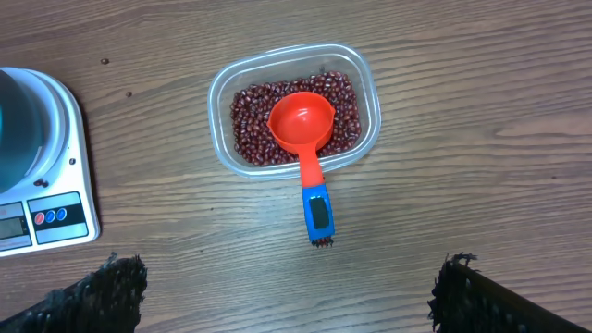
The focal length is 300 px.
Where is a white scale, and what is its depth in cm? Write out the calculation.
Pixel: (48, 213)
Edges: (49, 77), (49, 248)
Span in the image = 248 - 77 = 171 px
Physical span ≈ 20.6 cm
Depth = focal length × physical span / span in the image = 300 × 20.6 / 171 = 36.1 cm
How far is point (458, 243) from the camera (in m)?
0.328
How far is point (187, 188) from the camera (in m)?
0.361
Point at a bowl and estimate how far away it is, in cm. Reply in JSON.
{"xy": [290, 63], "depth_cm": 29.3}
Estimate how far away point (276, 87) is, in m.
0.326
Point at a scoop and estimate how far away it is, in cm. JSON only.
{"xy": [302, 112], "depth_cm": 32.0}
